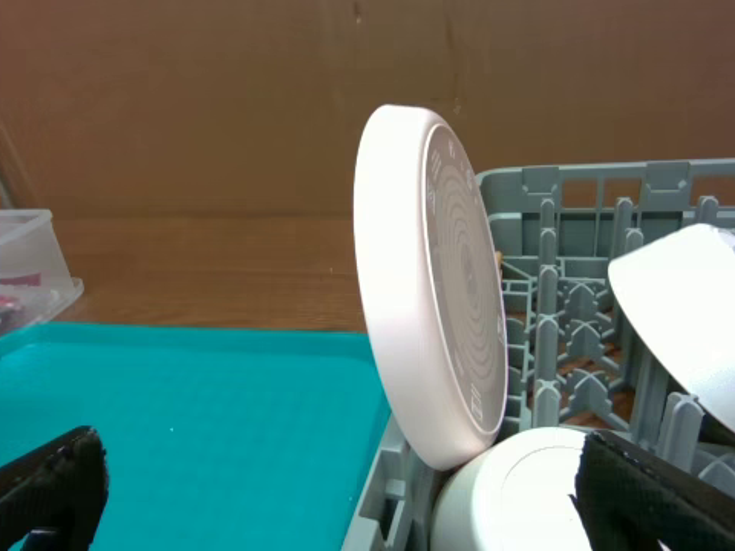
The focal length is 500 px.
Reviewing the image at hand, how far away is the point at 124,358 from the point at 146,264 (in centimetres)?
22.4

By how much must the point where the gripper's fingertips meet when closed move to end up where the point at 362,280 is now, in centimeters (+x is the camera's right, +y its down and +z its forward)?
(0.3, -3.2, 8.8)

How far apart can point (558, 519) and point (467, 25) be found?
1.655 ft

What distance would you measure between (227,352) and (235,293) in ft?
0.365

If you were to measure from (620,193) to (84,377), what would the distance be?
1.599 ft

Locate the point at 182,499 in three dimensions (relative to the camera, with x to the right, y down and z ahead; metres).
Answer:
(-0.114, 0.139, 0.300)

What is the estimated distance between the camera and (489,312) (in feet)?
0.890

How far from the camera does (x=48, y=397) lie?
405 mm

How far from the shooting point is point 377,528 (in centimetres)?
16.6

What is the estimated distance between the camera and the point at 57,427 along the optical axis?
0.371 m

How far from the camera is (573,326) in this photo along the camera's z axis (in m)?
0.363

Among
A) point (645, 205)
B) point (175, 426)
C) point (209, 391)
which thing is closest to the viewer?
point (175, 426)

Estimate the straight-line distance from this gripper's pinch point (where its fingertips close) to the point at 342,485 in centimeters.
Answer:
22.1

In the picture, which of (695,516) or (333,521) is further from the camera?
(333,521)

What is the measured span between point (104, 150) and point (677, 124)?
0.774m

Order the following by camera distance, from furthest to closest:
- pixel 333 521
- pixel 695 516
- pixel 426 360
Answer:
pixel 333 521, pixel 426 360, pixel 695 516

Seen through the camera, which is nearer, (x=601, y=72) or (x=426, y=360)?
(x=426, y=360)

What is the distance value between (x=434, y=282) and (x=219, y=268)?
449 mm

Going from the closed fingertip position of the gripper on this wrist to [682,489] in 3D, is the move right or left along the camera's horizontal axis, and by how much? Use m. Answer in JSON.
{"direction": "right", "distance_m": 0.050}

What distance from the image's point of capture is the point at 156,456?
33.4 centimetres

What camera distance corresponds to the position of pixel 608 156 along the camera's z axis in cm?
54.7

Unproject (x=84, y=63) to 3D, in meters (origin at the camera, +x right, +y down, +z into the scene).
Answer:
(-0.412, -0.309, 0.695)

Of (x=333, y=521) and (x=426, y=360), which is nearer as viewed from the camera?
(x=426, y=360)

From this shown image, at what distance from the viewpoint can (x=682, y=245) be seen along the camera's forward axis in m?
0.266

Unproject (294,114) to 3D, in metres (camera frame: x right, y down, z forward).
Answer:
(-0.094, -0.208, 0.634)

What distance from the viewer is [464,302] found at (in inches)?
8.91

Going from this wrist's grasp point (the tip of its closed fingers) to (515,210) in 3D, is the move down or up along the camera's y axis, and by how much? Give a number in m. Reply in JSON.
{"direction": "up", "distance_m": 0.093}
